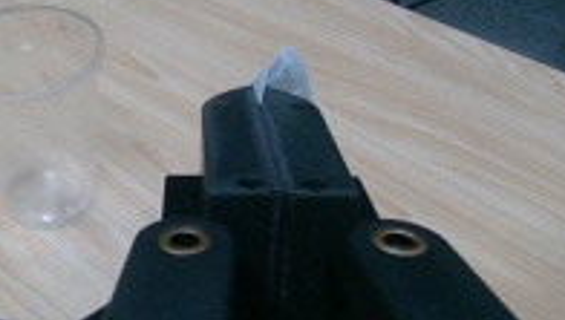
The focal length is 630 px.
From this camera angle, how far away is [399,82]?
1.400 feet

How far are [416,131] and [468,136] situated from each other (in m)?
0.03

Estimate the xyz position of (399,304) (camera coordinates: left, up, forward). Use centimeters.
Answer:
(-1.1, -1.4, 6.6)

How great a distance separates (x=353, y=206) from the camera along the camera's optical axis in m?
0.08

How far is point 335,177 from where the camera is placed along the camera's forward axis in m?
0.09

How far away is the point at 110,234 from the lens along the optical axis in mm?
306

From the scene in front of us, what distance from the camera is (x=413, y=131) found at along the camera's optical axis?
0.39 meters

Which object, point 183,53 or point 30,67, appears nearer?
point 30,67

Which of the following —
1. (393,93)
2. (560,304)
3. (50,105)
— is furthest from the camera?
(393,93)

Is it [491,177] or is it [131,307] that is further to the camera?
[491,177]

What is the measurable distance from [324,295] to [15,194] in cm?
23.7

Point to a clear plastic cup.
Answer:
(21, 110)

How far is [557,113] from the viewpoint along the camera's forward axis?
1.381ft

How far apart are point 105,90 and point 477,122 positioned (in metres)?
0.23

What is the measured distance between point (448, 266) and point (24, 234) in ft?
0.89

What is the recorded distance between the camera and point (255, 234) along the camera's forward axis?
0.275 feet

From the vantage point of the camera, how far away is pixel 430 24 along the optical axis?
485 millimetres

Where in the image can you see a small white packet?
(283, 76)

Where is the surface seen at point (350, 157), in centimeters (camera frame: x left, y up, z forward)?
(-3.7, 0.2, 36.8)
